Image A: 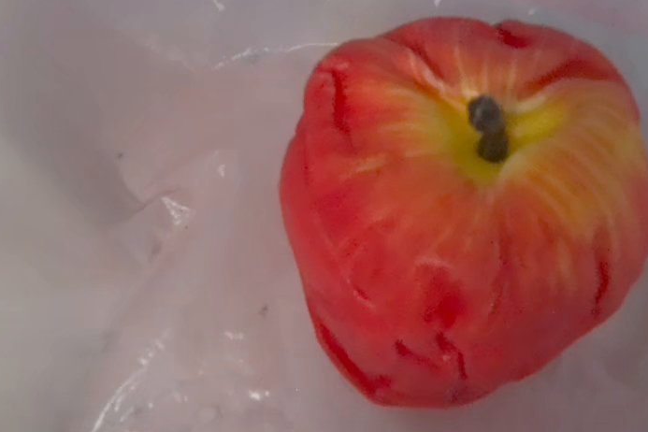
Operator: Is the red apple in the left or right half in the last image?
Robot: Right.
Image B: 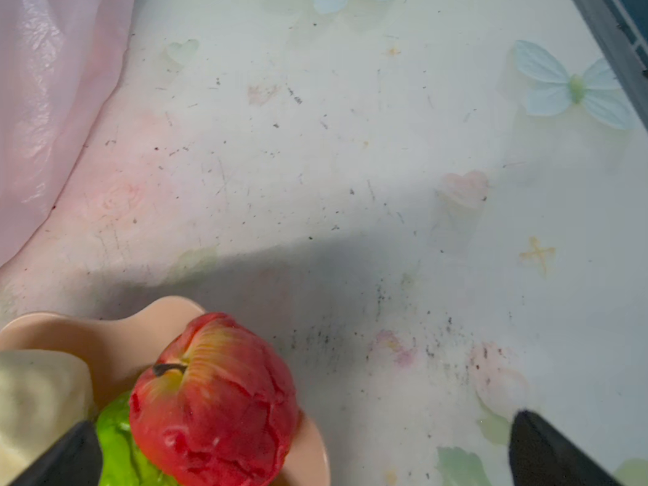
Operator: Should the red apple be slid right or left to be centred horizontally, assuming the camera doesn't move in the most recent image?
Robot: Right.
